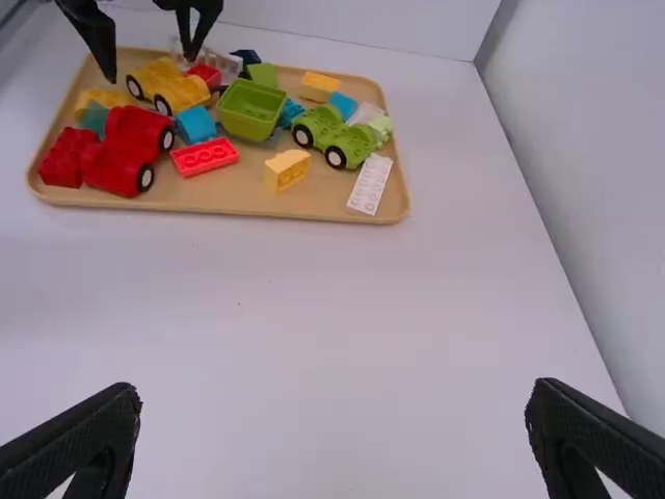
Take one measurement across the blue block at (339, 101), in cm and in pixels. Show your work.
Actual size: about 3.4 cm
Edge pixels: (331, 95), (352, 112)
Apparent size = sqrt((352 - 331)^2 + (112 - 95)^2) = 27 px
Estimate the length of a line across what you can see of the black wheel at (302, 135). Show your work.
Actual size: about 3.0 cm
Edge pixels: (294, 127), (312, 145)
Apparent size = sqrt((312 - 294)^2 + (145 - 127)^2) = 25 px
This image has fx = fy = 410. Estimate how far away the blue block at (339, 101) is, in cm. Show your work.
Depth = focal length * actual size / apparent size = 410 * 3.4 / 27 = 51.6 cm
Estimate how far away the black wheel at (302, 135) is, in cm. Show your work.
Depth = focal length * actual size / apparent size = 410 * 3.0 / 25 = 49.2 cm
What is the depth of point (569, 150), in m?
0.496
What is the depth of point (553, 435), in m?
0.084
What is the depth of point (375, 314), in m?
0.374
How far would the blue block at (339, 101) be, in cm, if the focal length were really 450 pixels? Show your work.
Depth = focal length * actual size / apparent size = 450 * 3.4 / 27 = 56.7 cm
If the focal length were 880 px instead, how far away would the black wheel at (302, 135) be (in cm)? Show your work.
Depth = focal length * actual size / apparent size = 880 * 3.0 / 25 = 105.6 cm
